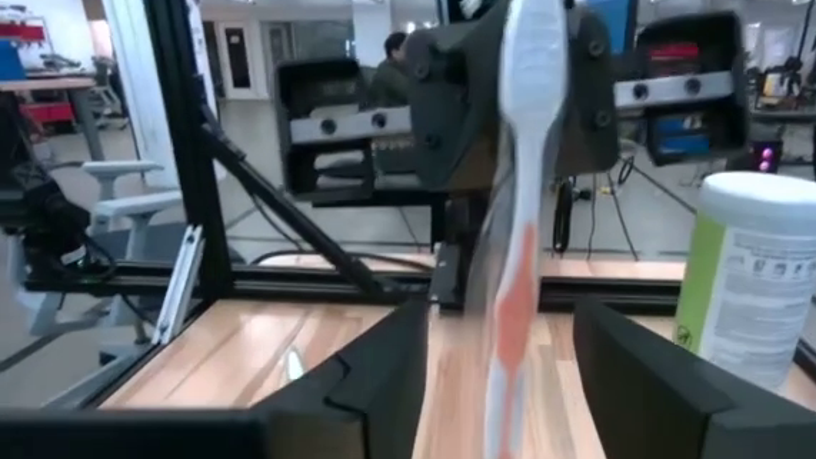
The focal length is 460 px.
Lining up the fingers on the toothbrush at <535, 40> means moving them 0.3 inches to the right and 2.4 inches up.
